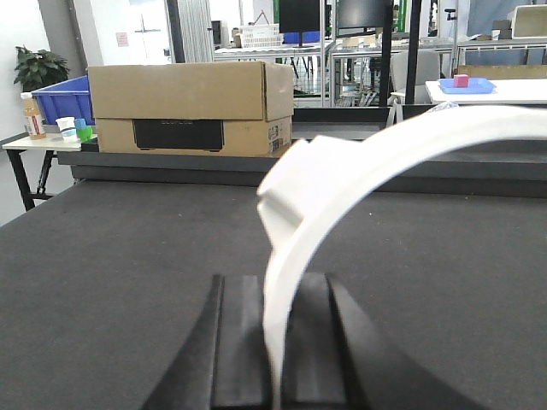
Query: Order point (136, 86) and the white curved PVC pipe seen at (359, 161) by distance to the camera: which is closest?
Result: Should be the white curved PVC pipe seen at (359, 161).
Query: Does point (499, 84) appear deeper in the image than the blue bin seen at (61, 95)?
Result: Yes
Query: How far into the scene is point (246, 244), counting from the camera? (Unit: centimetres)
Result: Depth: 76.6 centimetres.
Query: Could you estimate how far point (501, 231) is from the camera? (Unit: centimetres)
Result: About 74.7 centimetres from the camera.
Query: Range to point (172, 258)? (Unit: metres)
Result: The camera is 0.741 metres from point (172, 258).
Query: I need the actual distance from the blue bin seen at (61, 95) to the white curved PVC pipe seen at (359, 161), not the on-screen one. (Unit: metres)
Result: ~1.864 metres
